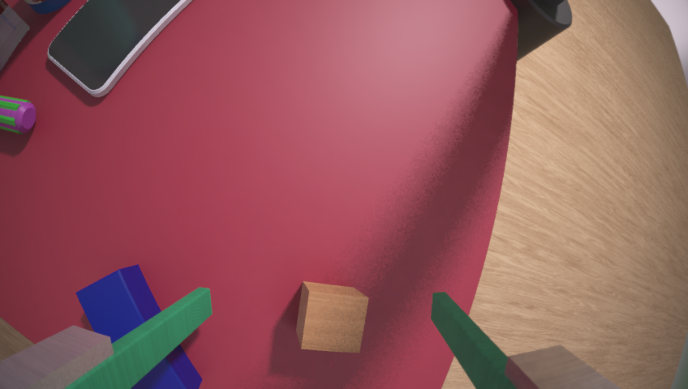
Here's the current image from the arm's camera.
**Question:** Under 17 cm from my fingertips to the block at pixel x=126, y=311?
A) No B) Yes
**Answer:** B

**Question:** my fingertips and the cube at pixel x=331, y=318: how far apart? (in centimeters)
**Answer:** 0.9 cm

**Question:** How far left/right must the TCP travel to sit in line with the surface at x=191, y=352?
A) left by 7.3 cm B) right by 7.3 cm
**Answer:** A

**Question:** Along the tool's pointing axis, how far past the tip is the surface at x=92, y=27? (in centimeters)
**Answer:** 0.5 cm

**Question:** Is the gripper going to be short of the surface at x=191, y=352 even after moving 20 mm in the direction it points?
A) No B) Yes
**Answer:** A

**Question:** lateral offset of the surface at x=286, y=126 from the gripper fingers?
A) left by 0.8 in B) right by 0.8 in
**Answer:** A

